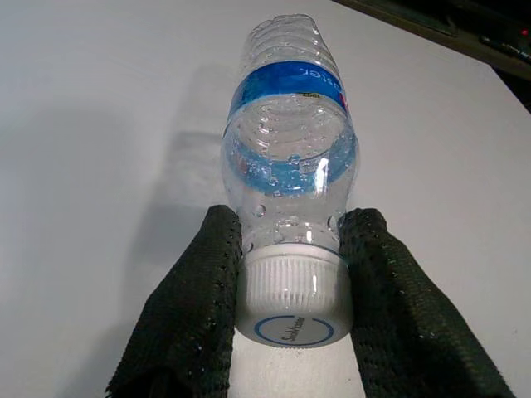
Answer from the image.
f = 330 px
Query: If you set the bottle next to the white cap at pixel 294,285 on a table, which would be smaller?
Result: The white cap
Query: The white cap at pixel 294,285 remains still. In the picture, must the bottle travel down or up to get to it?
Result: Down
